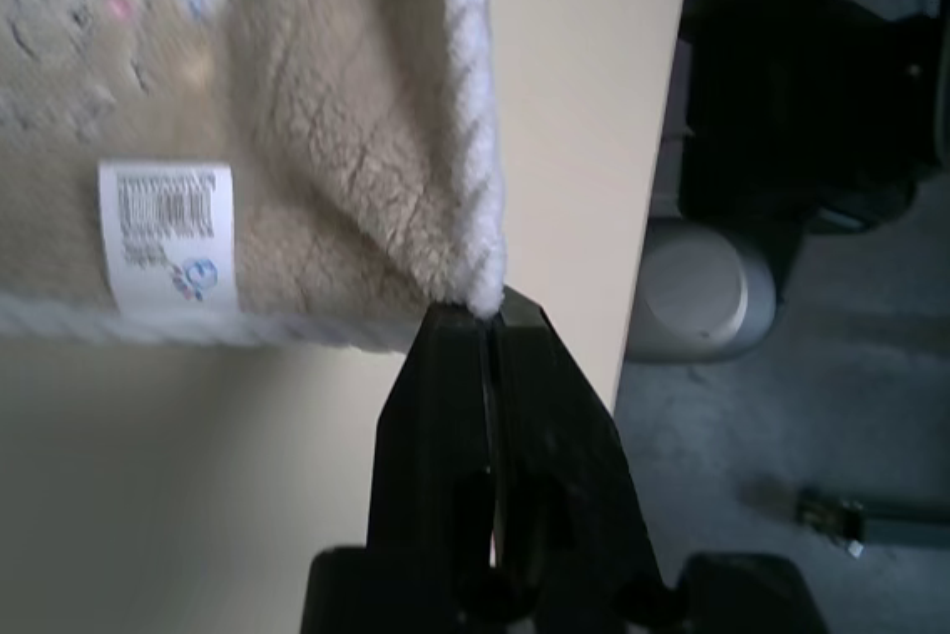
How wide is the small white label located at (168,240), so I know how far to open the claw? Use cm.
3 cm.

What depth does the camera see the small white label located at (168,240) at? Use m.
0.15 m.

